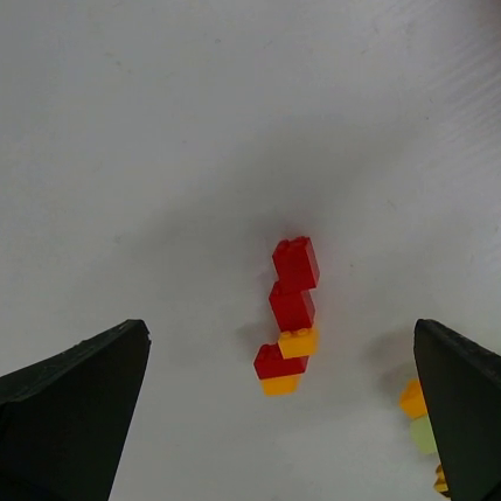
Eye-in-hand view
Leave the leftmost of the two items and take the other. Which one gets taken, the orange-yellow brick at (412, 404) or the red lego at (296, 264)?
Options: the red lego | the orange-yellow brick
the orange-yellow brick
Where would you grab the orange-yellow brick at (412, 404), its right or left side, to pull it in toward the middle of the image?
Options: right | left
left
